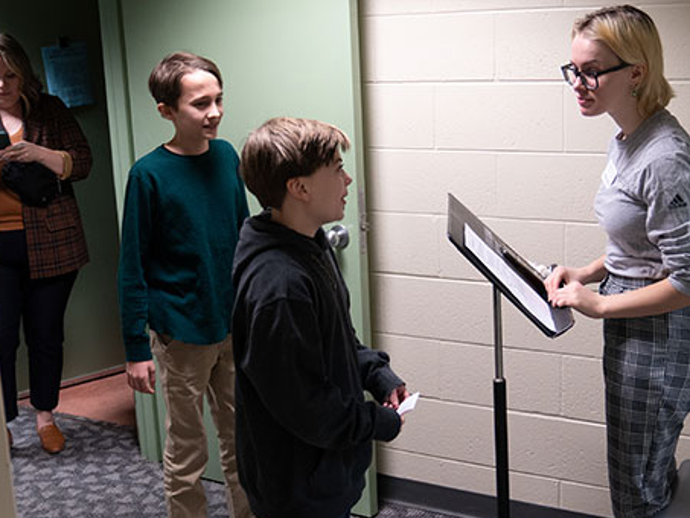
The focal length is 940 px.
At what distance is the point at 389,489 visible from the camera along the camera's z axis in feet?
10.6

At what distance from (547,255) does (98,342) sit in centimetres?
265

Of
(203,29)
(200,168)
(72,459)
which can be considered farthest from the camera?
(72,459)

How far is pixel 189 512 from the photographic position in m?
2.75

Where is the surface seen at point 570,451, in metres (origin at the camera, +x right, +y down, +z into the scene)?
(0.69, 0.59, 2.88)

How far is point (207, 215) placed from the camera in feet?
8.63

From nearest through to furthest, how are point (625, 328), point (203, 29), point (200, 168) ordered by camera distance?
1. point (625, 328)
2. point (200, 168)
3. point (203, 29)

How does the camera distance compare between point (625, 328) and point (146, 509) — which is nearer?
point (625, 328)

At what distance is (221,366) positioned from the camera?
9.14 ft

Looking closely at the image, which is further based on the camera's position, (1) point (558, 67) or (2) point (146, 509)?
(2) point (146, 509)

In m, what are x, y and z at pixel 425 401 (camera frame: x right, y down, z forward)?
(0.27, 0.47, 3.11)

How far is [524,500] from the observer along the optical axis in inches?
118

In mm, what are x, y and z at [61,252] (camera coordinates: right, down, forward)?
(-1065, -26, 3575)

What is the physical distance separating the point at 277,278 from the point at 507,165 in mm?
1228

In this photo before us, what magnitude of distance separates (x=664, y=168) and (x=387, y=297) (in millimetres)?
1259

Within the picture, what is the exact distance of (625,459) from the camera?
2158mm

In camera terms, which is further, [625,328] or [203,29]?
[203,29]

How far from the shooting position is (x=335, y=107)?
290 cm

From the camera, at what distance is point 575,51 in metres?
2.14

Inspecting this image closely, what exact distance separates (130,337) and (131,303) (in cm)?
10

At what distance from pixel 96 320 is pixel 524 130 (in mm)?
2659

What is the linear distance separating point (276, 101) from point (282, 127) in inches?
45.6

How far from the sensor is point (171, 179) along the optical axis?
101 inches
